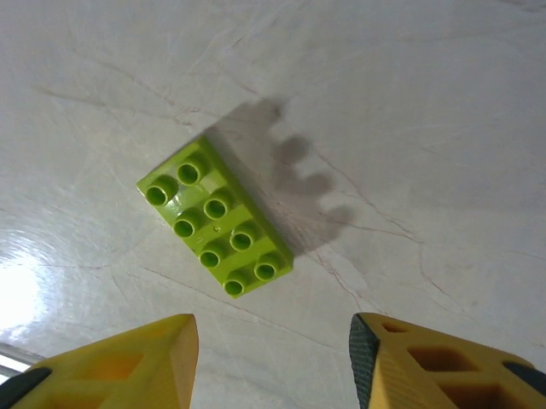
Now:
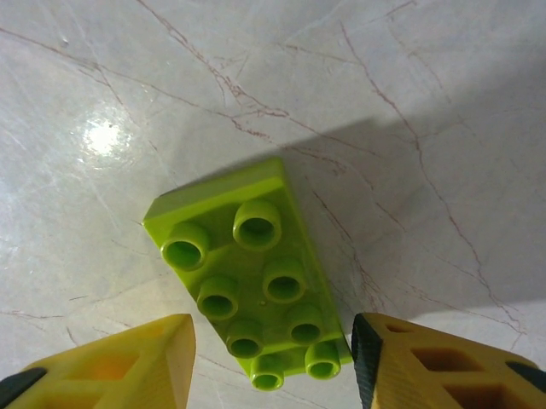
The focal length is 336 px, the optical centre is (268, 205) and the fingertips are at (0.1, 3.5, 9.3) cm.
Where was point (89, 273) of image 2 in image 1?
[118, 230]
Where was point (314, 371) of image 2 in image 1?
[261, 273]
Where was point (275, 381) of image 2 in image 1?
[240, 289]
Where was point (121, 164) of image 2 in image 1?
[123, 155]
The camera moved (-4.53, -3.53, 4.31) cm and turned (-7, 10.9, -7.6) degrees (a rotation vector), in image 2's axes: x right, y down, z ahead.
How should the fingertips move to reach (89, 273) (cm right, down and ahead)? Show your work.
In image 1: (118, 230)
Lens distortion: small
With the camera's turn undone = (118, 230) rotated by (7, -10.9, 7.6) degrees = (33, 162)
Parallax in y = 162 - 273 = -111 px
Pixels from centre = 162 - 205 = -43 px
Depth = (focal length · move down - pixels from centre · move ahead) / parallax = (336 · (-3.53) - (-43) · 4.31) / (-111) = (-1186.08 - (-185.33)) / (-111) = -1000.75 / (-111) = 9.0 cm
Right of the camera = (x - centre x) · depth / focal length = (89 - 268) · 9.0 / 336 = -4.8 cm
Down from the camera = (y - centre y) · depth / focal length = (273 - 205) · 9.0 / 336 = 1.8 cm
From the fingertips = (right, down, depth) - fingertips = (-4.8, 1.8, 9.0) - (0.1, 3.5, 9.3) = (-4.9, -1.7, -0.3) cm
Would closing now pinch that exact spot? maybe
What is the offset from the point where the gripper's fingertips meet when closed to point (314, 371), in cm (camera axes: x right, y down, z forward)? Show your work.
In image 1: (261, 273)
Lens distortion: small
With the camera's turn undone = (261, 273) rotated by (7, -10.9, 7.6) degrees = (190, 226)
Parallax in y = 226 - 371 = -145 px
Pixels from centre = 226 - 205 = 21 px
Depth = (focal length · move down - pixels from centre · move ahead) / parallax = (336 · (-3.53) - 21 · 4.31) / (-145) = (-1186.08 - 90.51) / (-145) = -1276.59 / (-145) = 8.8 cm
Right of the camera = (x - centre x) · depth / focal length = (314 - 268) · 8.8 / 336 = 1.2 cm
Down from the camera = (y - centre y) · depth / focal length = (371 - 205) · 8.8 / 336 = 4.3 cm
From the fingertips = (right, down, depth) - fingertips = (1.2, 4.3, 8.8) - (0.1, 3.5, 9.3) = (1.1, 0.8, -0.5) cm
Would closing now pinch that exact spot? yes
